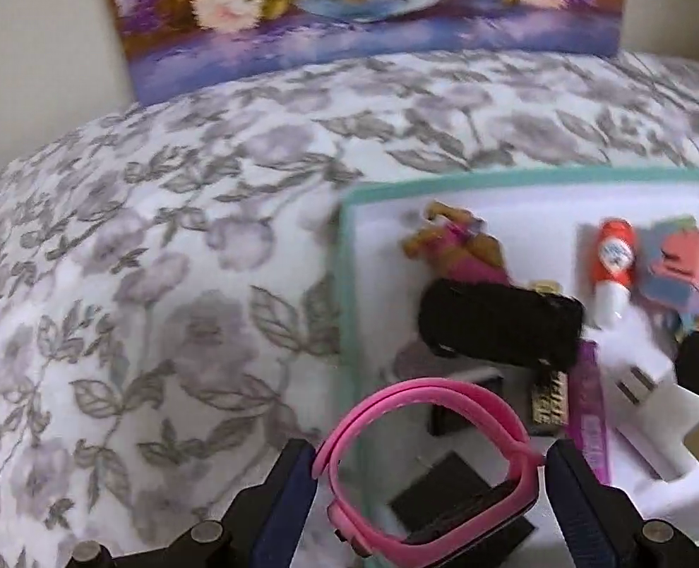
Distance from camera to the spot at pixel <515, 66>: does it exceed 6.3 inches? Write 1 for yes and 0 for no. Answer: 1
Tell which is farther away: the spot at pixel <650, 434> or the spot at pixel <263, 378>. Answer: The spot at pixel <263, 378>
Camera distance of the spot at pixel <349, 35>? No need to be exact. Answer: About 17 inches
